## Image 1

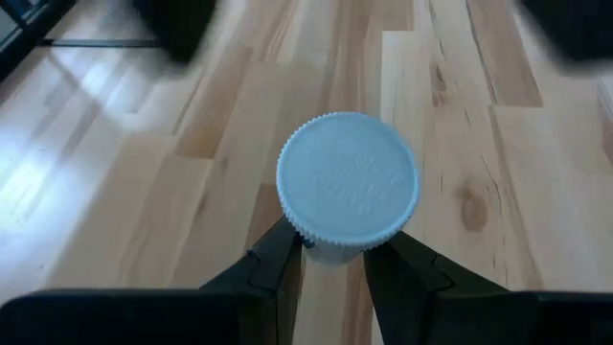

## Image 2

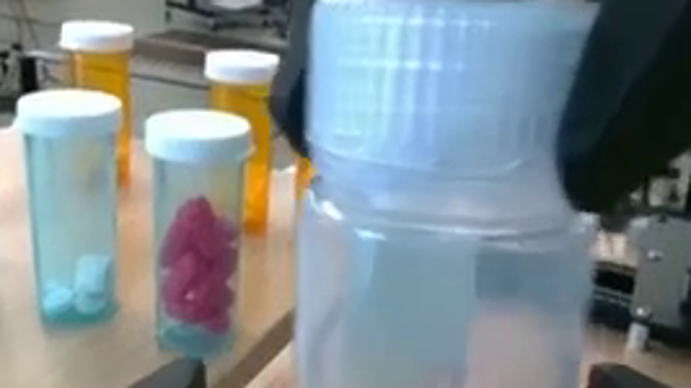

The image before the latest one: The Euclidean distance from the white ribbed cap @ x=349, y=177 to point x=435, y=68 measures 267mm.
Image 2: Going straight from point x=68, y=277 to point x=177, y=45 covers 4903mm.
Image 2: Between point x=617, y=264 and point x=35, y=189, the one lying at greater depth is point x=617, y=264.
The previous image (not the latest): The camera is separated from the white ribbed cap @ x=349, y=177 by 66mm.
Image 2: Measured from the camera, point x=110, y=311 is 239mm away.
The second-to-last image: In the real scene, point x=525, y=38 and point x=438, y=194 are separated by 203mm, point to point.
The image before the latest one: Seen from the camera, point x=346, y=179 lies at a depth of 66mm.
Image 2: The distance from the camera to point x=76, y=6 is 5107mm.
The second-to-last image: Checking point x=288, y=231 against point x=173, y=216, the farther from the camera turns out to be point x=173, y=216.
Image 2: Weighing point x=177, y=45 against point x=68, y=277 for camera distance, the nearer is point x=68, y=277.
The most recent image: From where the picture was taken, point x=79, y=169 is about 222mm away.
